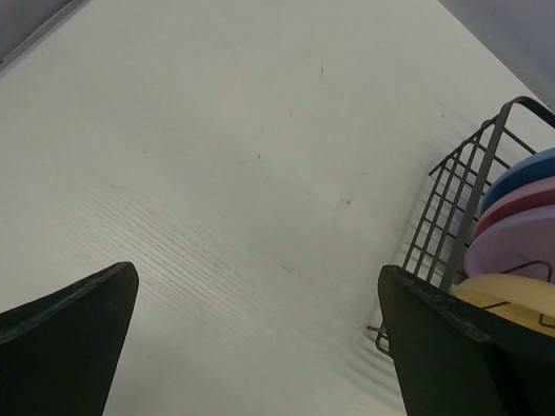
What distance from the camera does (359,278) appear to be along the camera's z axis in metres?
0.376

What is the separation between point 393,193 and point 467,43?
22.5cm

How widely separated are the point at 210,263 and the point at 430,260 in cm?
21.7

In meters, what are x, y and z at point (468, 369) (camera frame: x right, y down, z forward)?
(0.039, 0.033, 0.082)

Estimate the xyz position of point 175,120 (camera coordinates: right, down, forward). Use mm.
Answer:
(-87, -75, 354)

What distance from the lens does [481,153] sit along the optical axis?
1.492 ft

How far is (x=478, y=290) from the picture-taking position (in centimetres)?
30.9

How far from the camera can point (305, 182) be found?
38.0cm

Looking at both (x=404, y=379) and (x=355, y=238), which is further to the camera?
(x=355, y=238)

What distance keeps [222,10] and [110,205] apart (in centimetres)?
21.5

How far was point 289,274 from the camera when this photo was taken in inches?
13.99

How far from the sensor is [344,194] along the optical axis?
391 millimetres

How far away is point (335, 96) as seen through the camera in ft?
1.353

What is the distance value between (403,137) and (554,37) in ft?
0.783

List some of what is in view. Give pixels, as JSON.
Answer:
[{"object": "black wire dish rack", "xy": [452, 193]}]

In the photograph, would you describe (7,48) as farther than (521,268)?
Yes

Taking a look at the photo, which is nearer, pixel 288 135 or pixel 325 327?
pixel 325 327

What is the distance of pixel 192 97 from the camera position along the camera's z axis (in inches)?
14.31
